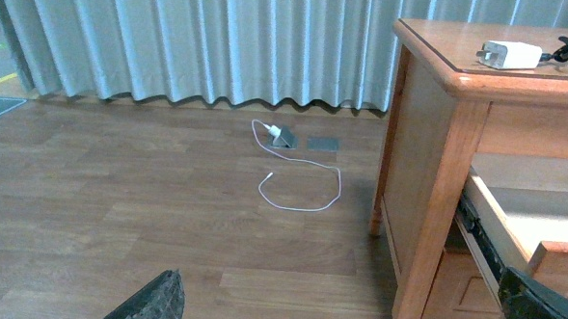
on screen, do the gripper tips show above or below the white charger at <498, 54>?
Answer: below
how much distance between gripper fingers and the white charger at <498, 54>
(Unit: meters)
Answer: 0.397 m
